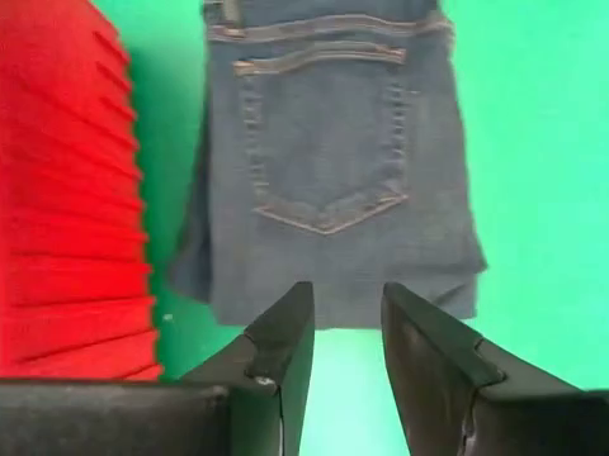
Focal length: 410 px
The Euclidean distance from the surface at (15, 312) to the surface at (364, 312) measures 23.4 cm.
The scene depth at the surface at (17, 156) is 24.1 cm.
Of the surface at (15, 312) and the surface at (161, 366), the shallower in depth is the surface at (15, 312).
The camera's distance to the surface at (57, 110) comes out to 29.2 cm.
